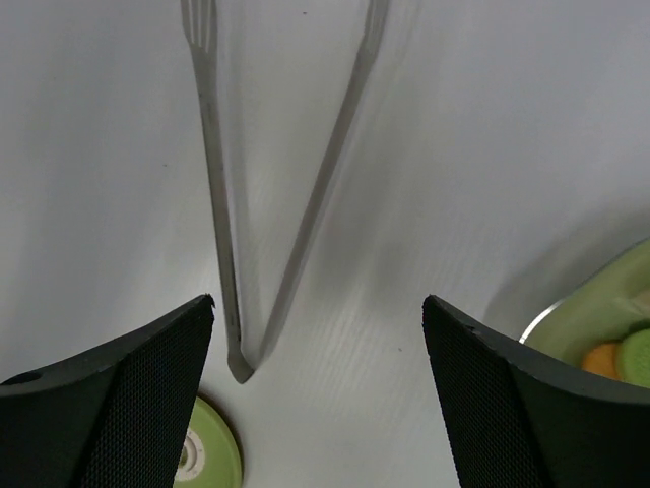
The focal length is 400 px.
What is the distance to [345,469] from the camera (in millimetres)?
267

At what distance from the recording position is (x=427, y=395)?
0.254m

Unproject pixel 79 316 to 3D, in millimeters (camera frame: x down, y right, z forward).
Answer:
(54, -190, 306)

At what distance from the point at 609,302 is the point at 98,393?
0.833 ft

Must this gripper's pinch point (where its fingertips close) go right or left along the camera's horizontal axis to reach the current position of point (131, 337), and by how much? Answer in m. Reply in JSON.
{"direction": "left", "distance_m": 0.044}

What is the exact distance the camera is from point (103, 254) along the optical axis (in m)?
0.299

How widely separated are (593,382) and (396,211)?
183 millimetres

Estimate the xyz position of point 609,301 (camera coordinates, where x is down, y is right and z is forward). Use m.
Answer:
(0.031, 0.162, 0.224)

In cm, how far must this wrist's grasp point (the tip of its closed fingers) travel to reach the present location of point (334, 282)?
11.4

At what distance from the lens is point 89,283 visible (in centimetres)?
30.2

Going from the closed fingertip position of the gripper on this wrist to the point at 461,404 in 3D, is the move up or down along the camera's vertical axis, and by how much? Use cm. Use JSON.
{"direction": "down", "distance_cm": 2.3}

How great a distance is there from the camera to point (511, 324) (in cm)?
24.1

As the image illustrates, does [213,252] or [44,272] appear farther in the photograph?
[44,272]

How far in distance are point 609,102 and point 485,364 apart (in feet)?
0.698

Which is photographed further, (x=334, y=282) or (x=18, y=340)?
(x=18, y=340)

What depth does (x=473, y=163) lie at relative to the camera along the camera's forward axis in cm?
24.1

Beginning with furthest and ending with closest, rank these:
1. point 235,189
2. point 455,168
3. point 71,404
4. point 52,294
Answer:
point 52,294, point 235,189, point 455,168, point 71,404

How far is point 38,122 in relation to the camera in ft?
1.006

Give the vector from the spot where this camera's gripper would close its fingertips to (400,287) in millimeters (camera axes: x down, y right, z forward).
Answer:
(5, 52, 105)

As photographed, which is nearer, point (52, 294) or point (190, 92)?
point (190, 92)

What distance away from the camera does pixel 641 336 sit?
8.44 inches

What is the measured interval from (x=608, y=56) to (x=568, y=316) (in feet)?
0.492

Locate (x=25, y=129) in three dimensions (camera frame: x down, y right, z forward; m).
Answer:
(-0.093, -0.235, 0.309)

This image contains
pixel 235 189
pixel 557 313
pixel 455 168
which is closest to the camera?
pixel 557 313

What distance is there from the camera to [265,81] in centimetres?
26.6

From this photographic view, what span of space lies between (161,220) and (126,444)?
0.742 ft

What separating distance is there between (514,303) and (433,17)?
0.182 metres
